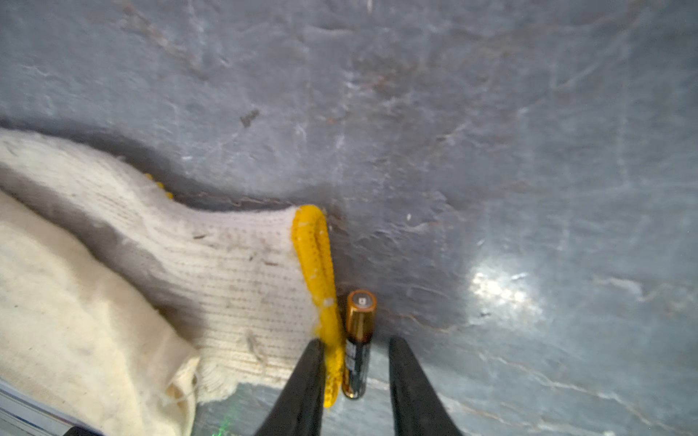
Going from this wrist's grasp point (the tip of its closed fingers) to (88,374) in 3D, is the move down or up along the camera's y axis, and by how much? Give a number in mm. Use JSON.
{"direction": "down", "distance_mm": 19}

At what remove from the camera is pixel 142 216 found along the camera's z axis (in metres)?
0.08

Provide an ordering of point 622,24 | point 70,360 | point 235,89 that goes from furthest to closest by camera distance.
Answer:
1. point 70,360
2. point 235,89
3. point 622,24

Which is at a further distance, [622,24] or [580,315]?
[580,315]

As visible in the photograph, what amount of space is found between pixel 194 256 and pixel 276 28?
7.1cm

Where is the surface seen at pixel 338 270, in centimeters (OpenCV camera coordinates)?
(-0.5, 1.9, 8.9)

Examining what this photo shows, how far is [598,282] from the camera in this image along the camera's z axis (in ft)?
0.24

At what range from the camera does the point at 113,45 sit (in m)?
0.08

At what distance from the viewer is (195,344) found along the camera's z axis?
10.0 cm

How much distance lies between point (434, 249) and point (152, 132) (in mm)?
102

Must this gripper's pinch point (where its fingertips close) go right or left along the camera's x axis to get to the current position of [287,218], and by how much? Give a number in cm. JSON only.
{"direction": "left", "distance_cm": 2.0}

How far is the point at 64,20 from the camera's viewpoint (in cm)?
7.6

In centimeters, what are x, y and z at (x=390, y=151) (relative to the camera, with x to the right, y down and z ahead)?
(1.1, -1.7, 7.1)

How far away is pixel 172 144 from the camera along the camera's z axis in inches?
3.30

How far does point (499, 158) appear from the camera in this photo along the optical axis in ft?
0.22

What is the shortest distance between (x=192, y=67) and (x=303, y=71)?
3.5 cm

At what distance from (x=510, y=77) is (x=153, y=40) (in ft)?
0.33

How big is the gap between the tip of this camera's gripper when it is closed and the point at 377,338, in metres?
0.01

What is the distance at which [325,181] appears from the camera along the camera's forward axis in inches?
3.08

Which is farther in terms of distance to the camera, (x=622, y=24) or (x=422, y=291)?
(x=422, y=291)

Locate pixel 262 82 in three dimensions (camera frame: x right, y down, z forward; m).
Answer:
(-0.026, -0.036, 0.071)

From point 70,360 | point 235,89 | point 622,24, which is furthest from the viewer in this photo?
point 70,360

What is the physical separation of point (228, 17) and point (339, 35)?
0.03 m

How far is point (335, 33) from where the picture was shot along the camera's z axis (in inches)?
2.51

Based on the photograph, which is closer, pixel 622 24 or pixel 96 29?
pixel 622 24

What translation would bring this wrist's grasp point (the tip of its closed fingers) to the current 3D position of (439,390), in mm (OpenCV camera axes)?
(36, 16, 4)

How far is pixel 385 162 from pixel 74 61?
106 mm
